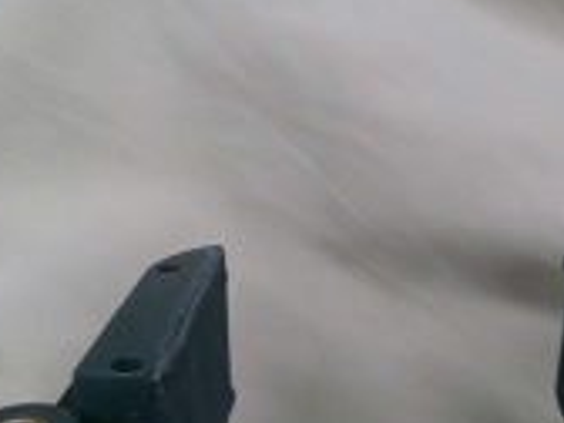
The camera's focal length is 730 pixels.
### In this photo, does the point at (65,417) lie less than 4 cm from the point the shot was taken from? Yes or no?
No

### In this photo, does the point at (119,1) lie less than 9 cm from the point the shot was taken from? Yes or no?
No

### In this photo, does the fabric located at (350,115) lie less than 30 cm from the point the shot was taken from? Yes or no?
Yes

### In this photo, does the point at (555,125) lie less than 24 cm from the point the shot was taken from? Yes or no?
Yes

### In this photo, does the point at (162,55) lie less than 9 cm from the point the shot was taken from? Yes or no?
No

### In this photo, does the point at (273,88) lie less than 8 cm from the point the shot was taken from? Yes or no?
No

### distance from camera to the point at (62,146)? (Unit: cm) A rough figure will do.
Roughly 19 cm

